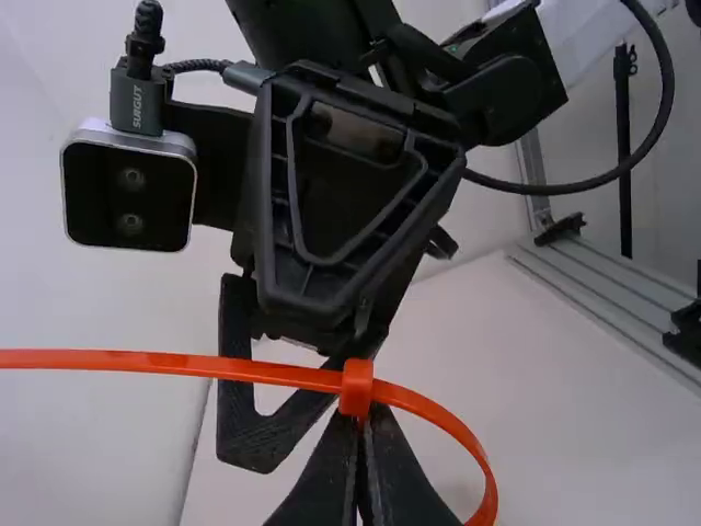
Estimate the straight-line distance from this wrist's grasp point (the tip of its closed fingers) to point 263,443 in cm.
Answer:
3.5

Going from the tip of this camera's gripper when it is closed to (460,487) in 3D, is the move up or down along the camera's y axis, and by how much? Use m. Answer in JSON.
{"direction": "down", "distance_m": 0.220}

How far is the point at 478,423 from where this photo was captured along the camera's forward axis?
0.564 meters

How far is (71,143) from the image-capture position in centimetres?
13.3

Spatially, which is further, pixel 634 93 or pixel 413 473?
pixel 634 93

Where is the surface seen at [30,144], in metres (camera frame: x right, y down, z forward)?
(-0.489, -0.183, 0.628)

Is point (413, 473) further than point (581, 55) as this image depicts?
No

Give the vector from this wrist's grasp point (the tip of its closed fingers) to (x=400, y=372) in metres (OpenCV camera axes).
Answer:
(0.067, 0.140, 0.618)

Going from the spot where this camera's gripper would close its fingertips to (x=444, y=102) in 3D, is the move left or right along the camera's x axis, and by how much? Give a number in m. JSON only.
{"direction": "right", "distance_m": 0.040}

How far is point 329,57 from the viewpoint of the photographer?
197 millimetres

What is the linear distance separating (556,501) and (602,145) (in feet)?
2.420

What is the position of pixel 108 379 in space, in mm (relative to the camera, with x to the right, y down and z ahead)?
(-347, 156, 587)

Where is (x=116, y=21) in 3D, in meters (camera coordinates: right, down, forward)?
(-0.396, -0.400, 0.689)

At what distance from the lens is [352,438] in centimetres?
7.4

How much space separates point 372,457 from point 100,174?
13.1 cm

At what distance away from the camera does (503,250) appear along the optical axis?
95.9cm

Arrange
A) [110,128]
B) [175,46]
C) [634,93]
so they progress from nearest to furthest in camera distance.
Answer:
[110,128], [175,46], [634,93]

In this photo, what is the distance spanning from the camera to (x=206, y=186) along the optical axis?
0.541 ft

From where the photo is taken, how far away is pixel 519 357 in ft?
2.120

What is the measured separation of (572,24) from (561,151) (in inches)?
28.72

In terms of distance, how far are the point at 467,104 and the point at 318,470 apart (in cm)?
19.1

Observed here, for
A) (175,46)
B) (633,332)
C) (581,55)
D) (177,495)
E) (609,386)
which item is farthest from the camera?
(175,46)

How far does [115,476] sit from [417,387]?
1.390 ft

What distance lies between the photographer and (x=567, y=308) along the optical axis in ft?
2.322

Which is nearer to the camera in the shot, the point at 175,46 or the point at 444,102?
the point at 444,102

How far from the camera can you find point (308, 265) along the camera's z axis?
0.085 m

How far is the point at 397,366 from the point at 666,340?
1.263 feet
